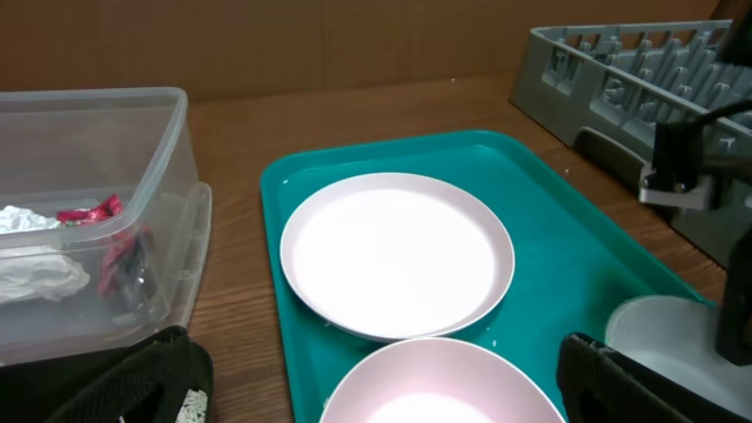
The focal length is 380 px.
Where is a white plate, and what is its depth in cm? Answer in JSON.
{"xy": [394, 254], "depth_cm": 31.9}
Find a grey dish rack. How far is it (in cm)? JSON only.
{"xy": [622, 81], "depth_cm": 41.2}
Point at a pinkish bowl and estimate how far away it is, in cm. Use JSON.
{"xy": [447, 382], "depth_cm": 21.4}
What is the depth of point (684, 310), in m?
0.235
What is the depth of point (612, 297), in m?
0.297
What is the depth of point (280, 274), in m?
0.286
